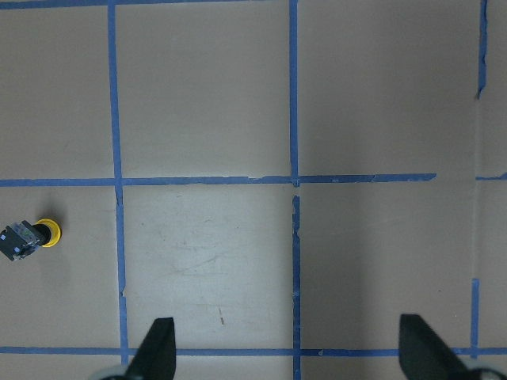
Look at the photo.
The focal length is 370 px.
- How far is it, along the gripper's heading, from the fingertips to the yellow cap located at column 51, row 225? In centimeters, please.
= 33.1
